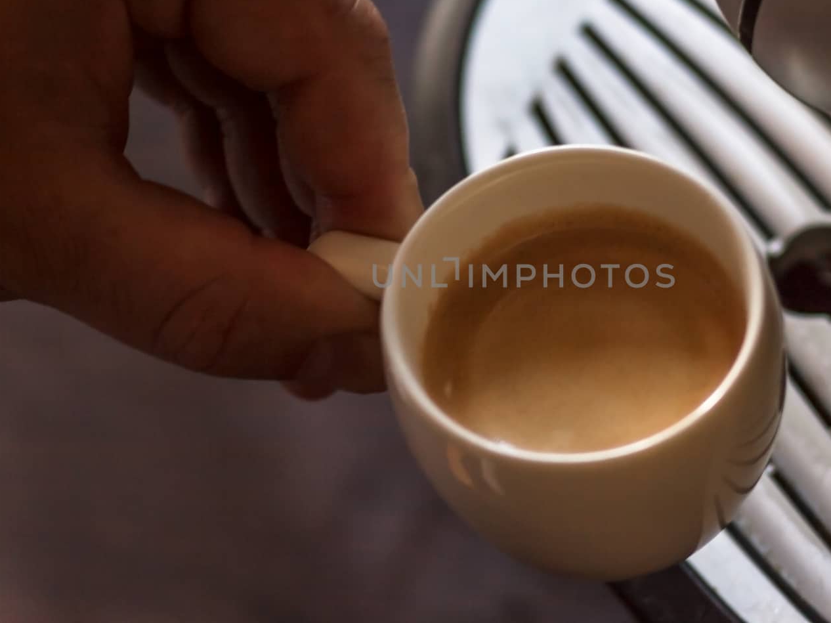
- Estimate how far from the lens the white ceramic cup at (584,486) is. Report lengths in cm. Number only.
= 23.2
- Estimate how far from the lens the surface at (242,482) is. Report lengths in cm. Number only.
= 30.2
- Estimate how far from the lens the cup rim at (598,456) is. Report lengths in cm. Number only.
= 23.1
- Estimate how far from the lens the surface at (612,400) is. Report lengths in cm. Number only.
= 26.8
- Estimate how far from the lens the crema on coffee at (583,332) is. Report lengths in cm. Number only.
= 28.2
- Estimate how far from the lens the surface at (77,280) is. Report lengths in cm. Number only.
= 26.7
